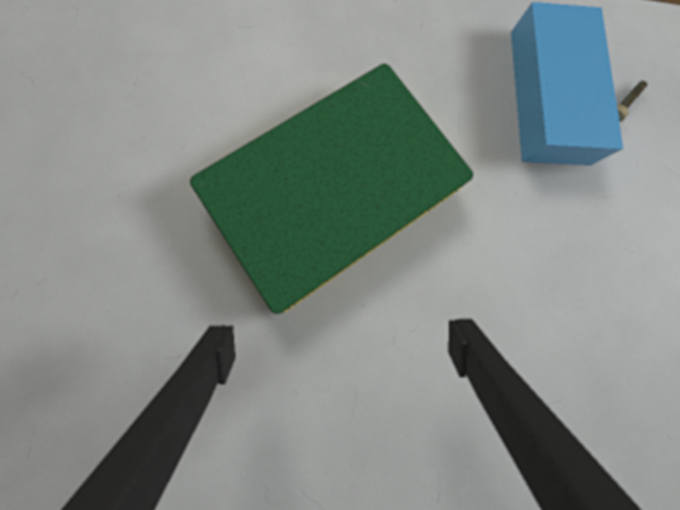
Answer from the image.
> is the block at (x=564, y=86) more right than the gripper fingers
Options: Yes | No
Yes
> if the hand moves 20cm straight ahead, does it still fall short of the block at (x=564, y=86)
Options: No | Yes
No
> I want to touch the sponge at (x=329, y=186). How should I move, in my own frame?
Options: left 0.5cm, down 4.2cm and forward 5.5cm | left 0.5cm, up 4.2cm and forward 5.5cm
left 0.5cm, up 4.2cm and forward 5.5cm
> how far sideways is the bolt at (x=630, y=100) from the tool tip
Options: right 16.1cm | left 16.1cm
right 16.1cm
